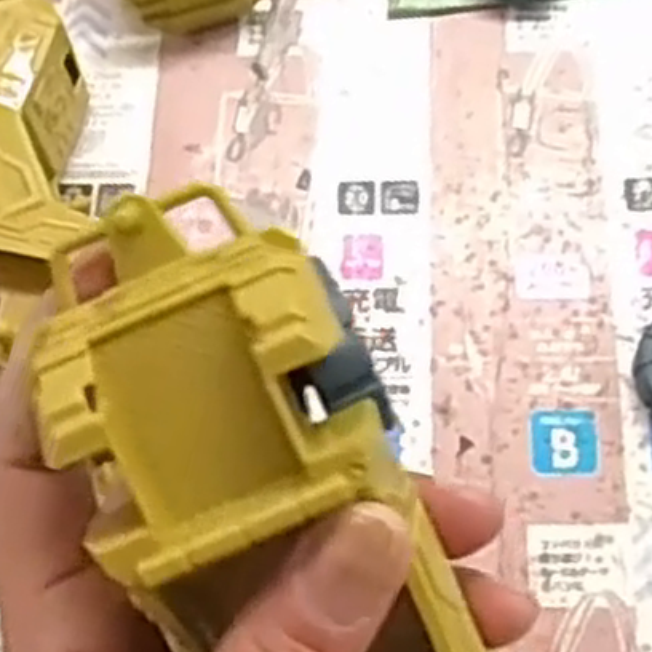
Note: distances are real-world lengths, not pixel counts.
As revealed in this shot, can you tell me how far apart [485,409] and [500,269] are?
4.8 cm

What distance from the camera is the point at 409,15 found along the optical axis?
0.409 m

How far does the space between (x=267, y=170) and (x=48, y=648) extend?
206 mm

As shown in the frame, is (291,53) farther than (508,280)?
Yes

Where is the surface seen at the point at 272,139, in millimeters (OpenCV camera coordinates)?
(-18, -64, 399)

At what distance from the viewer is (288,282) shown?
7.85 inches

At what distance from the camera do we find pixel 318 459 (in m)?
0.196

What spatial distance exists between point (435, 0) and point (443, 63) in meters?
0.024

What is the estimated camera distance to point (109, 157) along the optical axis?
40.2cm

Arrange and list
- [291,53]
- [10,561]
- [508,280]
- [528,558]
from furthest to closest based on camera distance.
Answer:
[291,53]
[508,280]
[528,558]
[10,561]

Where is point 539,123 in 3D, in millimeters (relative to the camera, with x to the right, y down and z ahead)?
(73, -69, 392)

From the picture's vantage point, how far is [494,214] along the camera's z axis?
1.247ft

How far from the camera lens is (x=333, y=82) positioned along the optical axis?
0.406 metres

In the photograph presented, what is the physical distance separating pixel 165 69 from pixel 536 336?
0.163 meters

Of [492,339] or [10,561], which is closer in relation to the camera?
[10,561]

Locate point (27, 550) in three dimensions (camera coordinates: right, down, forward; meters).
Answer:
(-0.058, 0.043, 0.231)

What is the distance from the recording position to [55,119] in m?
0.376

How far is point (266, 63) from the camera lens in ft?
1.345

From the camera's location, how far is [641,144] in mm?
385

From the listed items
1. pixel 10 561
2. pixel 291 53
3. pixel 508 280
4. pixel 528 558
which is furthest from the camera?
pixel 291 53

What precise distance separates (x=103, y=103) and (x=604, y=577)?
232mm

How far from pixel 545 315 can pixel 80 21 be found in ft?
0.653

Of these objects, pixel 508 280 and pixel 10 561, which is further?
pixel 508 280
